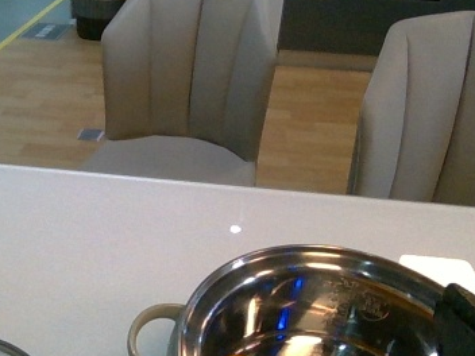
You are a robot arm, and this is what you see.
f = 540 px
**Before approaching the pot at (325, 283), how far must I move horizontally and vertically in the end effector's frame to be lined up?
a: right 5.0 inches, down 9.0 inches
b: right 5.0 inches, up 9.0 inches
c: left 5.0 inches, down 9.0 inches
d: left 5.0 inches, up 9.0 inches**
a: right 5.0 inches, down 9.0 inches

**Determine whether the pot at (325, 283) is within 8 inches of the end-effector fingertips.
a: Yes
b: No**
b: No

